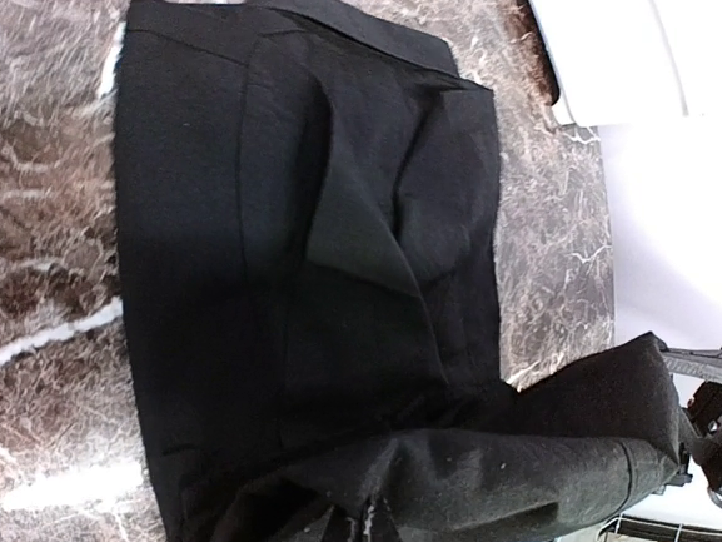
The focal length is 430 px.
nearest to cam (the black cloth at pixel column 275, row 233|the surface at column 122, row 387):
the surface at column 122, row 387
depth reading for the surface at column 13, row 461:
11 cm
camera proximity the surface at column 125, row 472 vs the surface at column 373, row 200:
the surface at column 125, row 472
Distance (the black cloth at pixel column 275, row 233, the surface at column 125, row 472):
13 cm
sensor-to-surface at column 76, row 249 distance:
14 cm
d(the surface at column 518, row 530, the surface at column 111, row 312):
18 cm
